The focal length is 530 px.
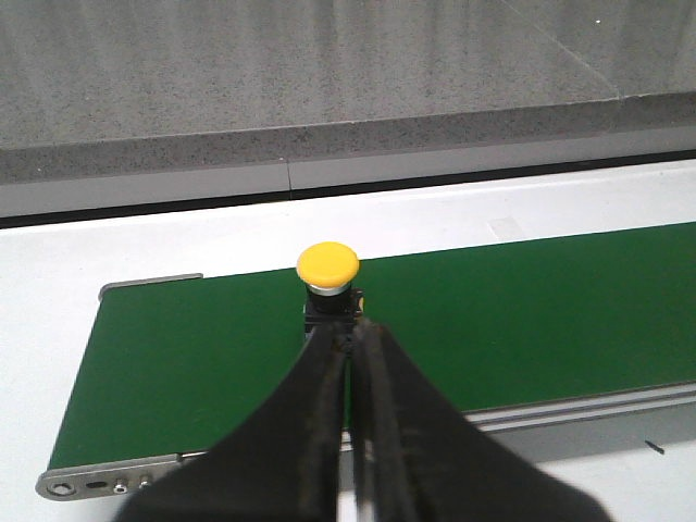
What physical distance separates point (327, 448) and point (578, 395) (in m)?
0.305

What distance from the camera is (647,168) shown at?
2.178 ft

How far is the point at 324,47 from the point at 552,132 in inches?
13.29

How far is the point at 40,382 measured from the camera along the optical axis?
433mm

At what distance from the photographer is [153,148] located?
0.559 meters

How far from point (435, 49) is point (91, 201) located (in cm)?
48.3

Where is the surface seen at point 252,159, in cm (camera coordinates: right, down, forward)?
(-10.5, -8.5, 58.3)

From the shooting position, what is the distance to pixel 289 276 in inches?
16.73

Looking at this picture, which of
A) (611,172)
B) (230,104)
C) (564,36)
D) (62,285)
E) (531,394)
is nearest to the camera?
(531,394)

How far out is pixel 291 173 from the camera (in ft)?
2.007

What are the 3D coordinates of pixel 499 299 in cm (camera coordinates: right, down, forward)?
(11.2, 4.7, 39.7)

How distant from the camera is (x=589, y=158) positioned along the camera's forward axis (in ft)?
2.124

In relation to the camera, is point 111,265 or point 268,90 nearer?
point 111,265

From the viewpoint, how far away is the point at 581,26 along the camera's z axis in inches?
31.78

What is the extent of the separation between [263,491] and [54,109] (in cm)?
66.2

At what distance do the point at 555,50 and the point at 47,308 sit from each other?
680 millimetres

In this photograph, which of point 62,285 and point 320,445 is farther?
point 62,285

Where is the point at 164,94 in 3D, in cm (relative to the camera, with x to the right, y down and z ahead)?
(-21.8, -16.9, 63.4)

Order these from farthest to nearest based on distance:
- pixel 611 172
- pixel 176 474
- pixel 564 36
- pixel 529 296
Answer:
pixel 564 36
pixel 611 172
pixel 529 296
pixel 176 474

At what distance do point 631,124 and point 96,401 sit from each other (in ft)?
1.970

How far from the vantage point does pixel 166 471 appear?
0.308 meters

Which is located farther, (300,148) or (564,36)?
(564,36)

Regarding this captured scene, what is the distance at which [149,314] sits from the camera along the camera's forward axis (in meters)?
0.398
